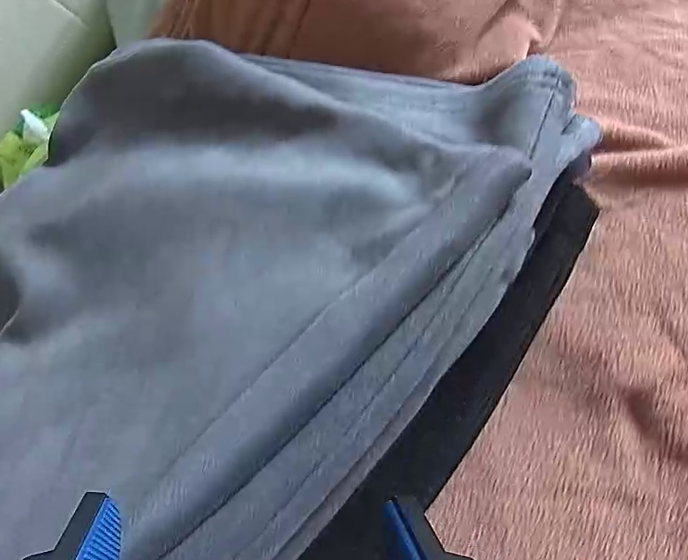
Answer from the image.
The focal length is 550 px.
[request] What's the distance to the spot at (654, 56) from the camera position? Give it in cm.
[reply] 21.9
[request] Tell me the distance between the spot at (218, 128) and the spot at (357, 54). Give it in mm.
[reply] 91
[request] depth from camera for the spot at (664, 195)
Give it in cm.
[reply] 17.8
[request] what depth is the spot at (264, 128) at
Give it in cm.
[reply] 20.3
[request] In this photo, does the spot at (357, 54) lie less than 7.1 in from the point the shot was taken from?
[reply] no
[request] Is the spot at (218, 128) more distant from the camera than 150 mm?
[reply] yes
